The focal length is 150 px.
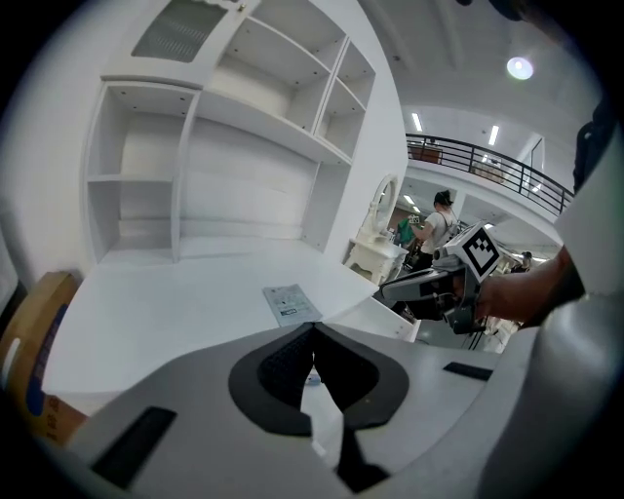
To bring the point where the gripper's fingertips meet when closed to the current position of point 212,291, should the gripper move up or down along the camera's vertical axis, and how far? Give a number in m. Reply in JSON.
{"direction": "down", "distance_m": 0.051}

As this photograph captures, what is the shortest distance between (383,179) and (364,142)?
62.9 centimetres

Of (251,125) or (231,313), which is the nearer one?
(231,313)

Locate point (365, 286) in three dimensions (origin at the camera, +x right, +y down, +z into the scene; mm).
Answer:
(234, 152, 609)

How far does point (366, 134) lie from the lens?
973 millimetres

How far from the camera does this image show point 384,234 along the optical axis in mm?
1967

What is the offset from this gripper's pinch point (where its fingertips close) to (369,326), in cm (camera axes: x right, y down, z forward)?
(23.5, 26.3, 44.8)

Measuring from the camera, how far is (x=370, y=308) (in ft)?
2.04

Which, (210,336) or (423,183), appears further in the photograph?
(423,183)

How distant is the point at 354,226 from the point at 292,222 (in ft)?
2.56

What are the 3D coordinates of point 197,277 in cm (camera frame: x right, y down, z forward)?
(-32.0, 7.4, 35.3)

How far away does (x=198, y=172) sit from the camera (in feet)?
1.56

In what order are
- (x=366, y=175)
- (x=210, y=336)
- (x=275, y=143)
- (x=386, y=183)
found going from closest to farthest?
(x=210, y=336)
(x=275, y=143)
(x=366, y=175)
(x=386, y=183)

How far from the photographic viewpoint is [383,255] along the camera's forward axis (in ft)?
4.27

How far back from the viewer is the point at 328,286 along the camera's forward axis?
1.715 feet

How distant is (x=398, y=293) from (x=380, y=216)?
1.98 metres

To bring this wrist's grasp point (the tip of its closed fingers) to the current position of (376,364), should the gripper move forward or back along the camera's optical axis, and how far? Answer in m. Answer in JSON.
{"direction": "back", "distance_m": 0.056}

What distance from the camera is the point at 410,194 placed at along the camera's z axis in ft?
13.49

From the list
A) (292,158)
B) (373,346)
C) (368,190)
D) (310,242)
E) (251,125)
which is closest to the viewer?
(373,346)

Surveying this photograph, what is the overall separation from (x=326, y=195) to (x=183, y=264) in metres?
0.75

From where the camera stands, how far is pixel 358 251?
1488 millimetres

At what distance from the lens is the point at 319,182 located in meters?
0.85

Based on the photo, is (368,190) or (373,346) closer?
(373,346)

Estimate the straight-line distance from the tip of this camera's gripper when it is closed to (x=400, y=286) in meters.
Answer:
0.15

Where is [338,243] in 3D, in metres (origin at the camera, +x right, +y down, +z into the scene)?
(0.263, -0.075, 1.391)

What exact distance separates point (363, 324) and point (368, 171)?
4.143 ft

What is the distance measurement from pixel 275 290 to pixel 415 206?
5.40 meters
